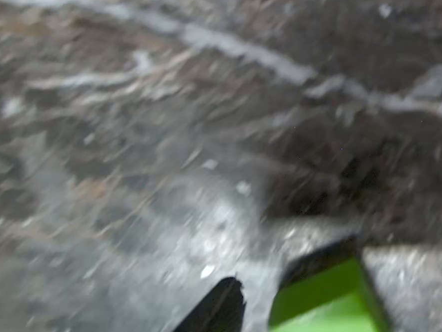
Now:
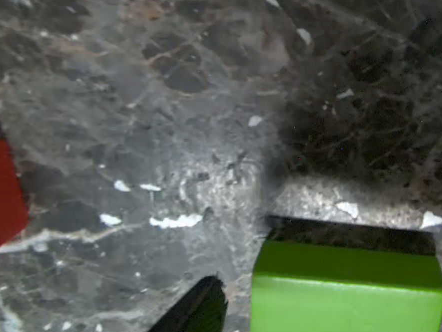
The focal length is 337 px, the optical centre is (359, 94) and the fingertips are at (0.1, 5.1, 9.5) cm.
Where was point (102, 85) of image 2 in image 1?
[58, 260]
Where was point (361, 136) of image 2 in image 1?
[311, 269]
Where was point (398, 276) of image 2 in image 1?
out of view
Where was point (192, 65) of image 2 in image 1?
[142, 230]
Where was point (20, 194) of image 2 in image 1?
out of view
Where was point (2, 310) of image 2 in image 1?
out of view
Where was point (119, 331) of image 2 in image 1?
out of view
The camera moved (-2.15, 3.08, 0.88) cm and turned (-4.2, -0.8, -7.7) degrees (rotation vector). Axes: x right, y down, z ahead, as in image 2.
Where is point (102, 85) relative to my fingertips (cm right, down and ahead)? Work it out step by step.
In image 1: (58, 260)
Lens distortion: small, but non-square pixels can throw off triangulation
Depth by eye ≈ 10.2 cm
Right of the camera = (x - centre x) × depth / focal length = (102 - 359) × 10.2 / 337 = -7.8 cm
Down from the camera = (y - centre y) × depth / focal length = (85 - 94) × 10.2 / 337 = -0.3 cm
From the fingertips = (right, down, depth) - fingertips = (-7.8, -0.3, 10.2) - (0.1, 5.1, 9.5) = (-7.9, -5.4, 0.7) cm
Would closing now pinch that exact spot? no
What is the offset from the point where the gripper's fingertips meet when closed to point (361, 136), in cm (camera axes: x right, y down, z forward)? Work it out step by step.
In image 1: (311, 269)
Lens distortion: small, but non-square pixels can throw off triangulation
Depth by eye ≈ 10.6 cm
Right of the camera = (x - centre x) × depth / focal length = (361 - 359) × 10.6 / 337 = 0.1 cm
Down from the camera = (y - centre y) × depth / focal length = (136 - 94) × 10.6 / 337 = 1.3 cm
From the fingertips = (right, down, depth) - fingertips = (0.1, 1.3, 10.6) - (0.1, 5.1, 9.5) = (0.0, -3.8, 1.1) cm
Would closing now pinch that exact spot? no
